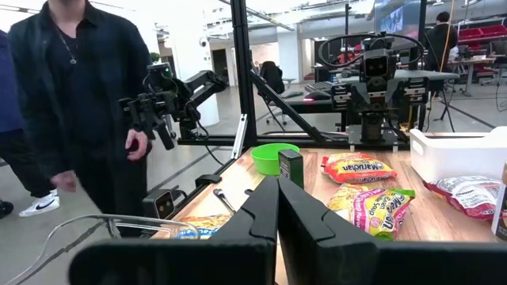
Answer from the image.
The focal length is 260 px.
Tell me the x, y, z offset in centimetres from the gripper's fingertips to the packet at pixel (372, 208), along camera axes x right, y down, z forward. (15.8, 7.3, 25.6)
